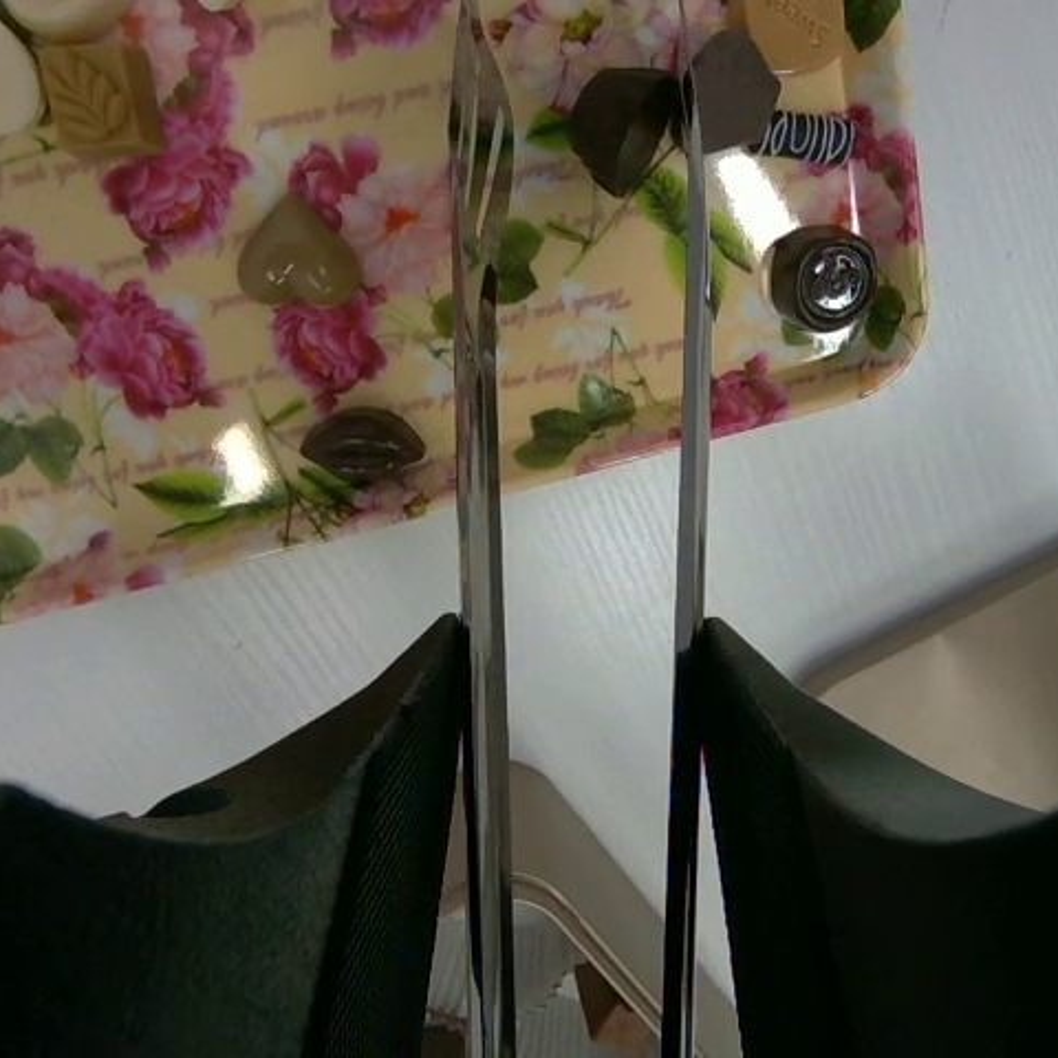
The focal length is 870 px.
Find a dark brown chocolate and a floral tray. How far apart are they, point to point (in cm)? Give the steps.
Dark brown chocolate: at (360, 446), depth ~ 23.0 cm
Floral tray: at (104, 413), depth ~ 22.8 cm
Offset across the image ~ 6.8 cm
Depth offset = 23.0 - 22.8 = 0.2 cm
Straight-line distance = sqrt(offset across the image**2 + depth offset**2) = sqrt(6.8**2 + 0.2**2) = 6.8 cm
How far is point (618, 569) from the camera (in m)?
0.263
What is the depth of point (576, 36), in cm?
21.0
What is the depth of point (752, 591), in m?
0.271
